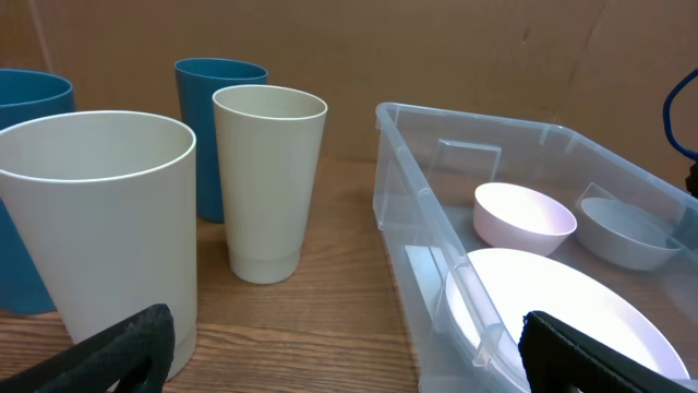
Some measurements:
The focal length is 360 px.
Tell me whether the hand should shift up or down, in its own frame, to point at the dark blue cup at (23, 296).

The gripper should go down.

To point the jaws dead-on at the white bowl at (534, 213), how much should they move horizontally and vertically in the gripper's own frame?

You'd move 24.5 cm right and 15.2 cm down.

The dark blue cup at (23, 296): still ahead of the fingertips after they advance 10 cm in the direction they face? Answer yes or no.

yes

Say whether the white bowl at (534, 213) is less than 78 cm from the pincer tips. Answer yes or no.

yes

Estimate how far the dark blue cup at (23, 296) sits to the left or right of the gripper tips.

It's 24.1 cm left.

